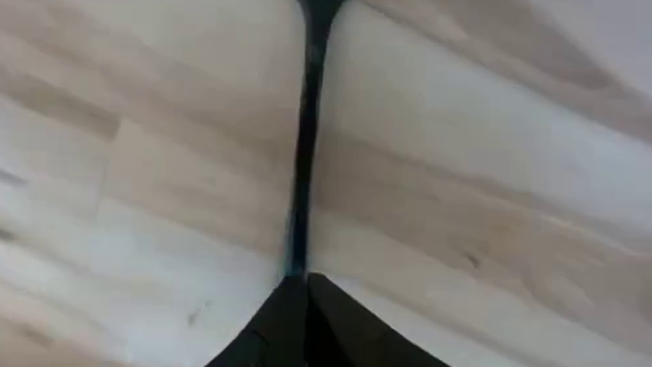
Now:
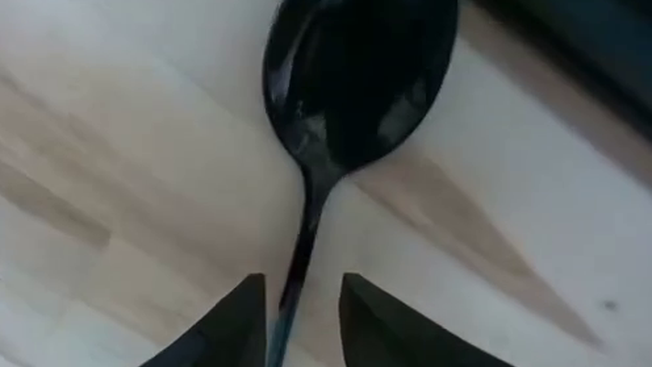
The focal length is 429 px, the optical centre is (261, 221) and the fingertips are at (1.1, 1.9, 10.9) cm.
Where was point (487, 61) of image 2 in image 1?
out of view
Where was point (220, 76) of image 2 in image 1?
out of view
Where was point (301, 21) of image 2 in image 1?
out of view
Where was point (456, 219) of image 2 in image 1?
[498, 23]
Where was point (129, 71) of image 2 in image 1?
out of view
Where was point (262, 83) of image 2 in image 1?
out of view
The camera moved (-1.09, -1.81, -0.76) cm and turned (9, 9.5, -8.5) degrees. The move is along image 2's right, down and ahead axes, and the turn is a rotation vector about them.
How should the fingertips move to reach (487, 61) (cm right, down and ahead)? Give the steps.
Same point in image 1: out of view, so can't triangulate
Depth ≈ 9.4 cm
Right of the camera = (x - centre x) × depth / focal length = (487 - 261) × 9.4 / 429 = 5.0 cm
Down from the camera = (y - centre y) × depth / focal length = (61 - 221) × 9.4 / 429 = -3.5 cm
Offset = (right, down, depth) - fingertips = (5.0, -3.5, 9.4) - (1.1, 1.9, 10.9) = (3.9, -5.4, -1.5) cm
Is that point where the fingertips would close? no
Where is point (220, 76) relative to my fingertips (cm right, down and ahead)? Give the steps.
Same point in image 1: out of view, so can't triangulate
Depth ≈ 9.6 cm
Right of the camera = (x - centre x) × depth / focal length = (220 - 261) × 9.6 / 429 = -0.9 cm
Down from the camera = (y - centre y) × depth / focal length = (76 - 221) × 9.6 / 429 = -3.2 cm
Offset = (right, down, depth) - fingertips = (-0.9, -3.2, 9.6) - (1.1, 1.9, 10.9) = (-2.0, -5.1, -1.3) cm
Is that point where the fingertips would close? no
